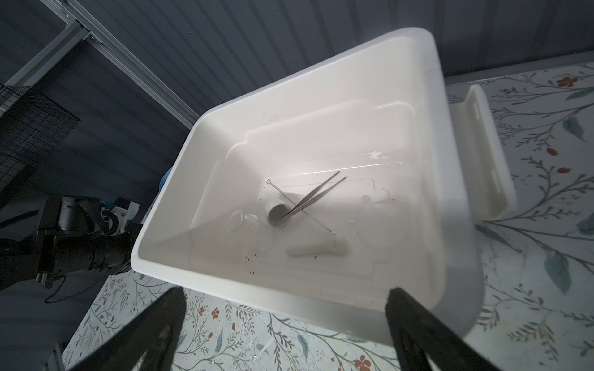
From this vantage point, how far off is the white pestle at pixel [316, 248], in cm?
32.0
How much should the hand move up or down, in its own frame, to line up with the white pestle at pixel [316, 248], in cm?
down 14.4
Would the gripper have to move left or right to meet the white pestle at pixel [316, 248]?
right
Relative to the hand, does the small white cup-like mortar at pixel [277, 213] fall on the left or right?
left
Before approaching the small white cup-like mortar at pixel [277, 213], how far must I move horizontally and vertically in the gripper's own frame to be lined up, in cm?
left 1.0 and down 11.8
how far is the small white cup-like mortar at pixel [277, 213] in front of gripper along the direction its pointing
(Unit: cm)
23.0
